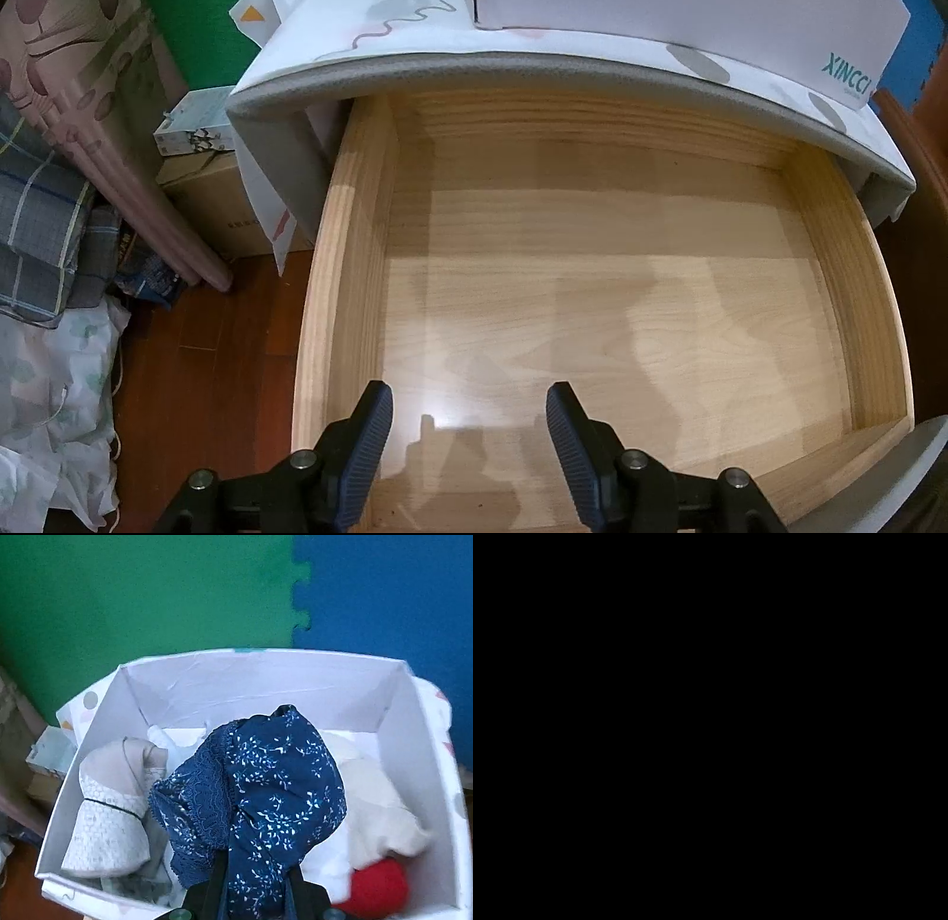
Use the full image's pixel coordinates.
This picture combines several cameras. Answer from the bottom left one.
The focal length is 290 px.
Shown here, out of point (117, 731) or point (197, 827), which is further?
point (117, 731)

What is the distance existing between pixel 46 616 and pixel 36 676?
19.7cm

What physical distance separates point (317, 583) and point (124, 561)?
32.8 cm

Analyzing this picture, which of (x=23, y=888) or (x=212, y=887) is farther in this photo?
(x=23, y=888)

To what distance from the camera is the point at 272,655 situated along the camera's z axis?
1.036 ft

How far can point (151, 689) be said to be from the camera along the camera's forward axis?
366mm

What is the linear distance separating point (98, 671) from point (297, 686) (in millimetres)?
497

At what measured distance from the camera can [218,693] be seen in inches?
14.11

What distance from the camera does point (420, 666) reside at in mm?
464

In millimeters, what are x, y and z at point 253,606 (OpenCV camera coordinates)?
(26, -213, 482)

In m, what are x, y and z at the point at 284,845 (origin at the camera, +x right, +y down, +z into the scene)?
(0.017, 0.041, 0.095)

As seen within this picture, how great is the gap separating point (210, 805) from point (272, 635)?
459 millimetres

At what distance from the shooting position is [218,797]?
11.1 centimetres

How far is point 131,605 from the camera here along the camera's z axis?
50.4cm

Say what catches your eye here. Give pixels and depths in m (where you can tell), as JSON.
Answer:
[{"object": "open box", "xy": [424, 757]}, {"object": "underwear", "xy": [272, 786], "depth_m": 0.104}]

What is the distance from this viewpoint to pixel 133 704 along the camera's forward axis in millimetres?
367

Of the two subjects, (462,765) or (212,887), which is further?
(462,765)

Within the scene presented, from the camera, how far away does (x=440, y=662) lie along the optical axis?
1.444 feet
